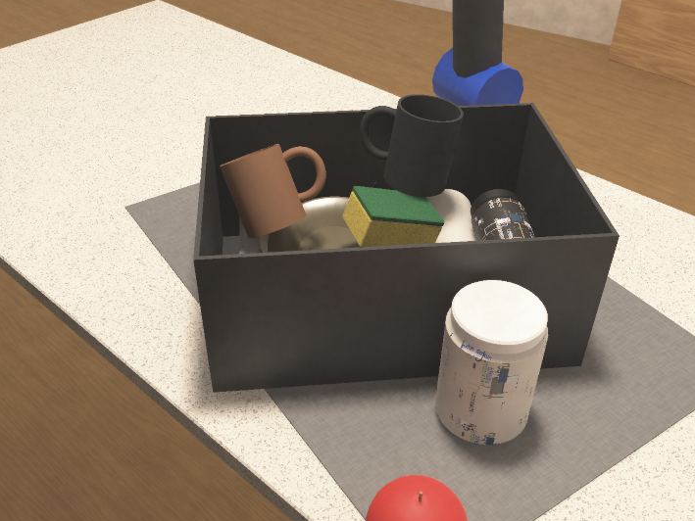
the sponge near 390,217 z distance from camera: 77 cm
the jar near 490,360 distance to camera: 63 cm
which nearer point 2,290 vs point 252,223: Point 252,223
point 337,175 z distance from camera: 91 cm
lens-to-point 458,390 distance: 67 cm
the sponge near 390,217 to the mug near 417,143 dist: 9 cm
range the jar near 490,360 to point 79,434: 126 cm
